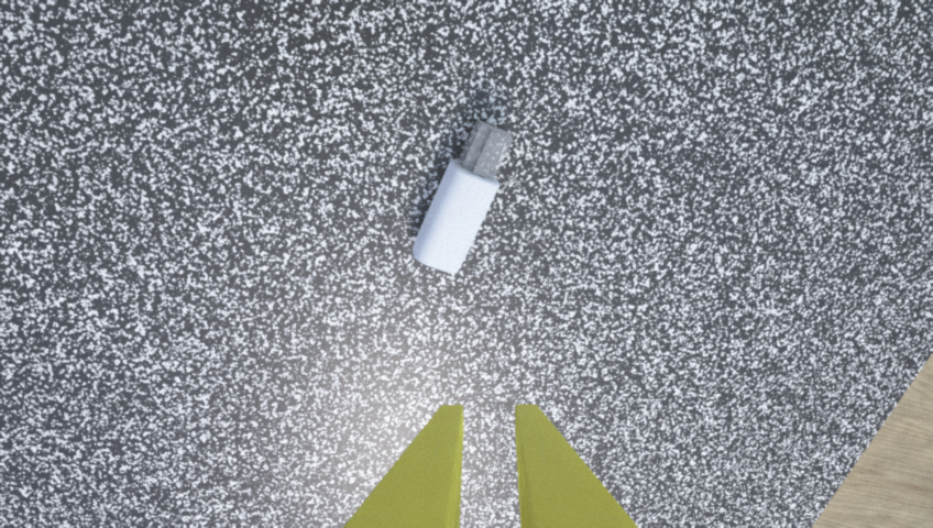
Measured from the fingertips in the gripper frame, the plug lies 0 in left, 1 in up and 5 in forward.
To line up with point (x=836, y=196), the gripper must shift right.
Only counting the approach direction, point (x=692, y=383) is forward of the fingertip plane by 7 in.
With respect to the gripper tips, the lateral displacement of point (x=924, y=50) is 6 in right.
